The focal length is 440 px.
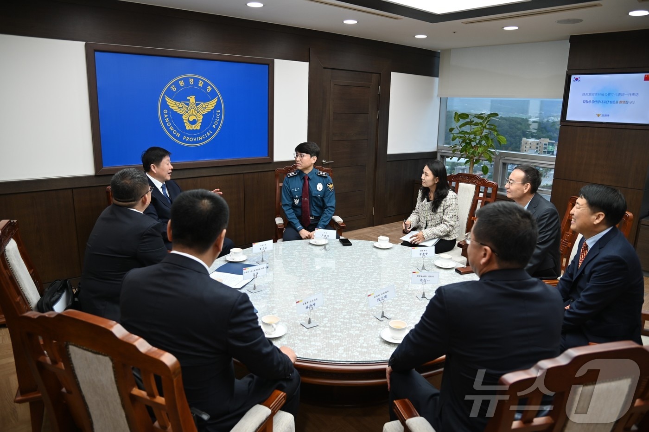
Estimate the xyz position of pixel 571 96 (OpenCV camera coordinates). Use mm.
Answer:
(2777, -1338, 4973)

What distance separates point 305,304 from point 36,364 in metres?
1.00

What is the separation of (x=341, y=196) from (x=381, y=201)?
0.75 m

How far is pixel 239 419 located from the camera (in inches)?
58.9

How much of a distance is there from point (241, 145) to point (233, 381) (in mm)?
3486

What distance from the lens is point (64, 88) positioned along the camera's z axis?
3.57 metres

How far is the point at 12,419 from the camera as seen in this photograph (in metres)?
2.26

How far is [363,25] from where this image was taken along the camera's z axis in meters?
4.70

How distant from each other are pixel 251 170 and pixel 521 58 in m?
3.70

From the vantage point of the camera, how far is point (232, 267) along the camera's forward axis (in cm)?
263

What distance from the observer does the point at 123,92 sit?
387 cm

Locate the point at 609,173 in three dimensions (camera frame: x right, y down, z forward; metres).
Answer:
(3.08, -0.46, 4.79)

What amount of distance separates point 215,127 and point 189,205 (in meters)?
3.25

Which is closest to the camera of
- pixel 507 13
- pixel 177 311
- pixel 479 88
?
pixel 177 311

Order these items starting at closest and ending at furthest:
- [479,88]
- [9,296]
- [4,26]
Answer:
[9,296], [4,26], [479,88]

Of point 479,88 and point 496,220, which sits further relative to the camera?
point 479,88

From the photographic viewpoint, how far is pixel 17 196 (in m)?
3.49

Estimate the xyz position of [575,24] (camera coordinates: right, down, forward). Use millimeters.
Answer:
(2414, -1844, 4266)

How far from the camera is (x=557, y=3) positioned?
139 inches

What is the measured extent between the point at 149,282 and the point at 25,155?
2869 millimetres

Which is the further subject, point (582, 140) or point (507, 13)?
point (582, 140)

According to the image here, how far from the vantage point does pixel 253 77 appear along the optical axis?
4656 mm
